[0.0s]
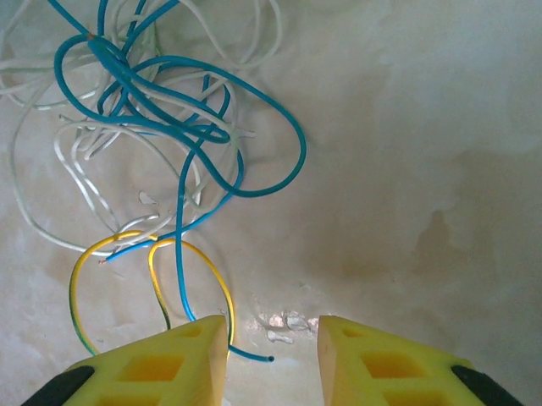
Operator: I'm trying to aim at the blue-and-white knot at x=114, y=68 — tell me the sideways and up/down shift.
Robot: 1.9 inches left and 2.6 inches up in the gripper's frame.
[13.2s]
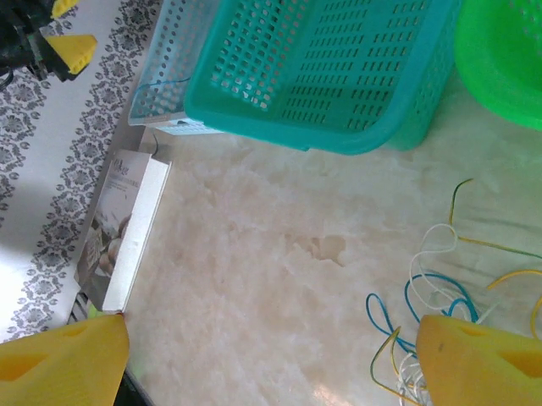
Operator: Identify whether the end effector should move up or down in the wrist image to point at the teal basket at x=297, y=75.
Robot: Nudge it up.
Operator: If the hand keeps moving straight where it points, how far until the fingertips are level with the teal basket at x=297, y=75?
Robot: Still 14.2 inches.
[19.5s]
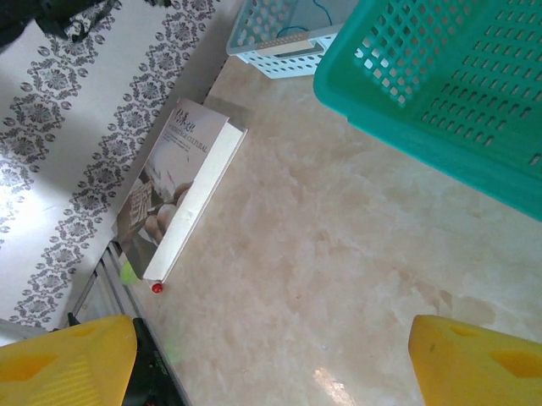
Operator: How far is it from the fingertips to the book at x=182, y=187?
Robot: It measures 16.4 inches.
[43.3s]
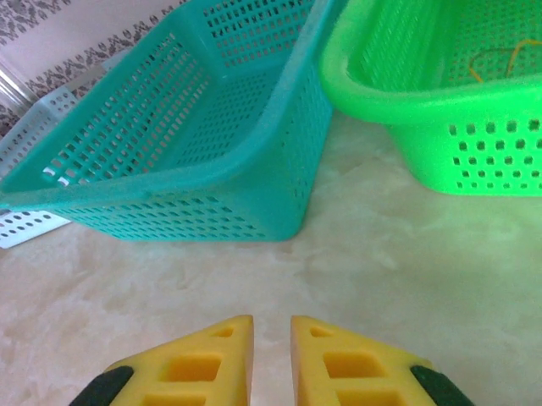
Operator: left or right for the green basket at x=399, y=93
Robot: Right for the green basket at x=399, y=93.
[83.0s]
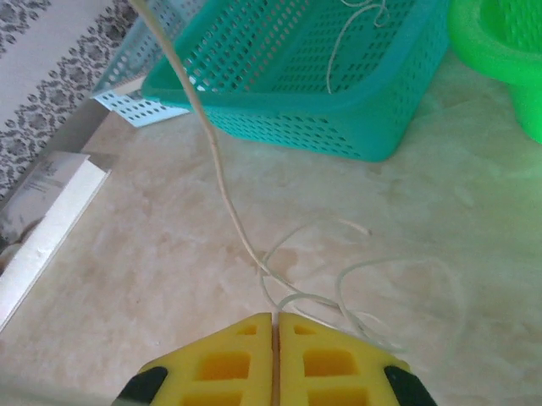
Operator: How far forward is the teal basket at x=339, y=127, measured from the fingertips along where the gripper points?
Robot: About 5.9 inches, forward only.
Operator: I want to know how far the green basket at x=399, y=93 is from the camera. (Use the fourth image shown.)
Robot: It's roughly 5.2 inches from the lens.
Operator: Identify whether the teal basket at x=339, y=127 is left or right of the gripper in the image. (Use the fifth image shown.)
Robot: Right.
